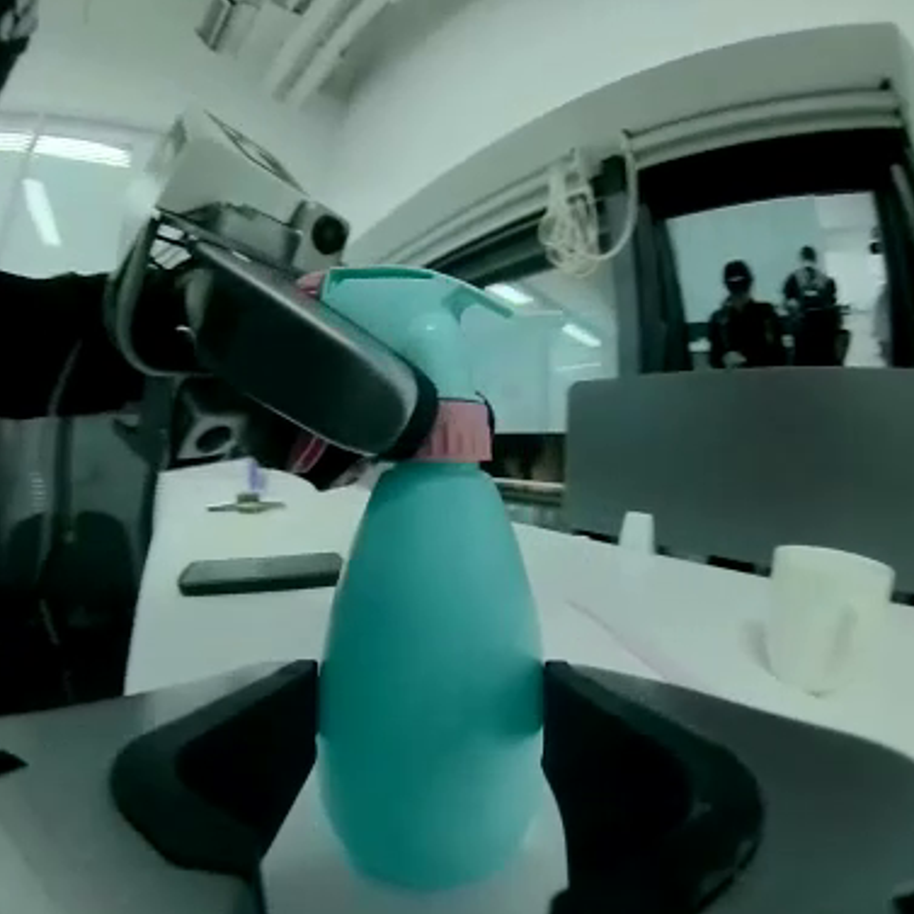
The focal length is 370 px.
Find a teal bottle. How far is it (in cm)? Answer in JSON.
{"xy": [427, 665], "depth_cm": 7.4}
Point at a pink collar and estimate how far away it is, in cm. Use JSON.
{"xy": [469, 427], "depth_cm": 9.2}
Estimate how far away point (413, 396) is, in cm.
8.2
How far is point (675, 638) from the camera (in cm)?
24.0
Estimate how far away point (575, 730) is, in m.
0.07
